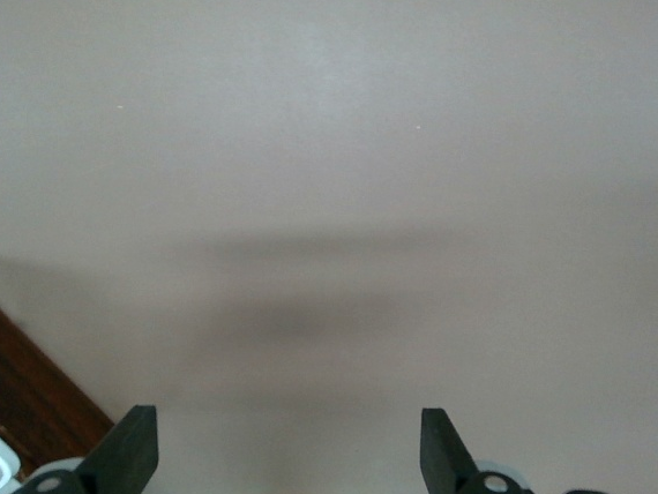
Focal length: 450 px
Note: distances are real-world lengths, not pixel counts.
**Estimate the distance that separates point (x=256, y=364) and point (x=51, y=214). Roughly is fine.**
31 centimeters

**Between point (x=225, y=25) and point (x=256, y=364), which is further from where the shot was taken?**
point (x=256, y=364)

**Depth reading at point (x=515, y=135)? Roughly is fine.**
51 centimeters

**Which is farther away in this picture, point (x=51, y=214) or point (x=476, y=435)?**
point (x=476, y=435)

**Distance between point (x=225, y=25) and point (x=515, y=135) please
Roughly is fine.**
34 centimeters

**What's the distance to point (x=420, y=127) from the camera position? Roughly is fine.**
50 centimeters

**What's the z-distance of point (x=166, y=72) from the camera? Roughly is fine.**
48 centimeters

